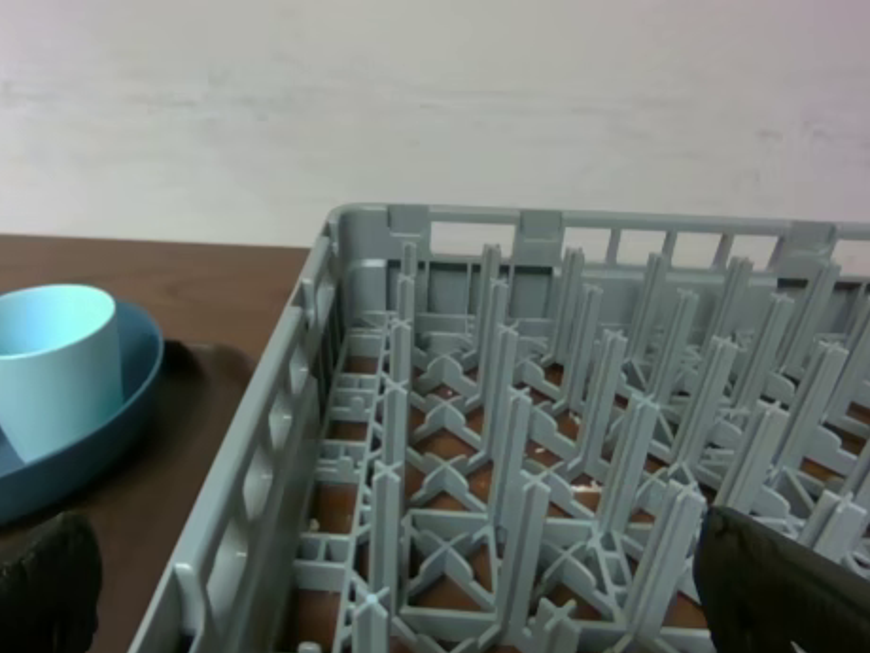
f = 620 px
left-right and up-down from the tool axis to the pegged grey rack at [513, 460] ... 56 mm to the right, 91 mm down.
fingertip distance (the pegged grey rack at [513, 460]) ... 187 mm.
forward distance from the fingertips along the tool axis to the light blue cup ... 179 mm.
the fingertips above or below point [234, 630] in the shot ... Above.
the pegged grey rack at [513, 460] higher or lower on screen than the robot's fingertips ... Higher.
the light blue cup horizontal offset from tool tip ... 166 mm to the left.
